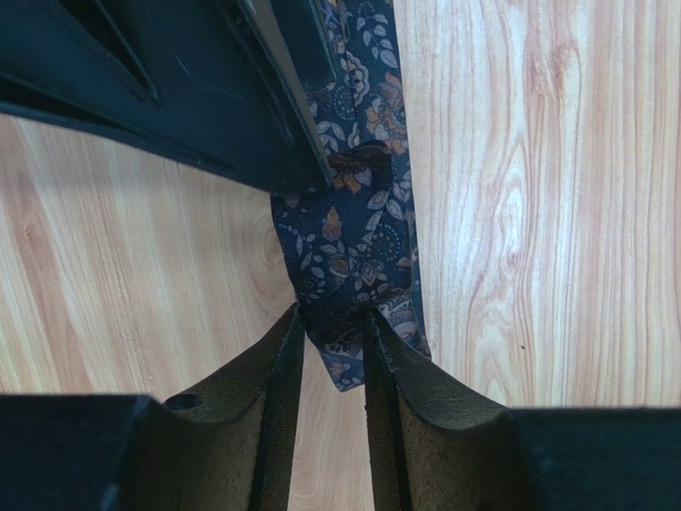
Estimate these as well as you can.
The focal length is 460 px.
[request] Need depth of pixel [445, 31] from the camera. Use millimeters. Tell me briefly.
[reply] That's 160 millimetres.
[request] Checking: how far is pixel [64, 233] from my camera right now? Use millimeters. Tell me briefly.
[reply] The camera is 183 millimetres from pixel [64, 233].
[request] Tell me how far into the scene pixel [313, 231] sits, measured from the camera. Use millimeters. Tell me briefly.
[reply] Around 136 millimetres.
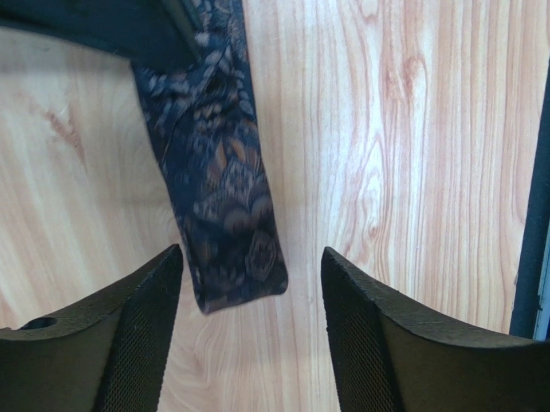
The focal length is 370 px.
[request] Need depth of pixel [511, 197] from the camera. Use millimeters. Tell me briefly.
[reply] That's 181 millimetres.
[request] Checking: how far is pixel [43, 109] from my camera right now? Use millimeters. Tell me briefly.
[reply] The camera is 147 millimetres from pixel [43, 109].
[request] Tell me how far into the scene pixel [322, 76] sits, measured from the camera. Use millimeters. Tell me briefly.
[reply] Around 154 millimetres.
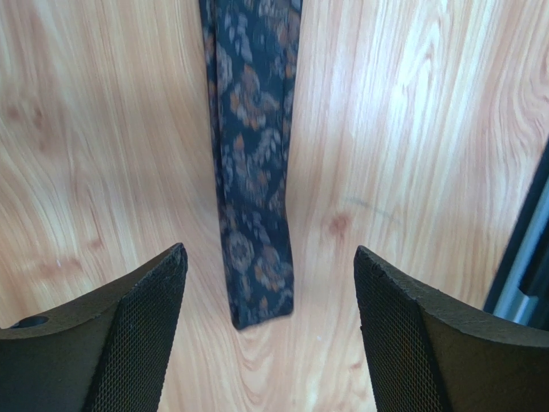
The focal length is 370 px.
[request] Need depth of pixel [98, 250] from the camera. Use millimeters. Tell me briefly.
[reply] That's 214 millimetres.
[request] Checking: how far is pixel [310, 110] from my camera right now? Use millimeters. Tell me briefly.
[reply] The camera is 188 millimetres from pixel [310, 110].
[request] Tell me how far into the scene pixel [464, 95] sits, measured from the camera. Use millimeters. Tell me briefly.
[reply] Around 193 millimetres.
